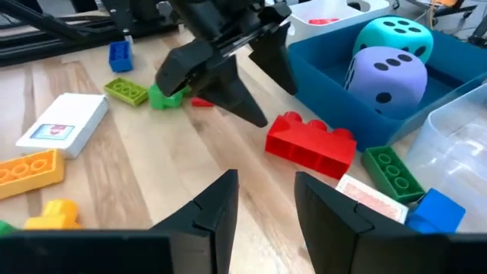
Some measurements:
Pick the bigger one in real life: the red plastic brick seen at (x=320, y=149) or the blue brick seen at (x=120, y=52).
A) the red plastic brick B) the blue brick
A
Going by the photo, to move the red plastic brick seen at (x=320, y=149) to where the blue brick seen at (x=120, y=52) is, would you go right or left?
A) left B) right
A
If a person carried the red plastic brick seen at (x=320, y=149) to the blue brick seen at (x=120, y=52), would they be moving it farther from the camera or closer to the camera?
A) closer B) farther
B
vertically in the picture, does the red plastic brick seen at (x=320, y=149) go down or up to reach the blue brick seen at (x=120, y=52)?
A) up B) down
A
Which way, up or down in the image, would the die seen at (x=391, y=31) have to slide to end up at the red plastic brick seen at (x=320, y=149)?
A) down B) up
A
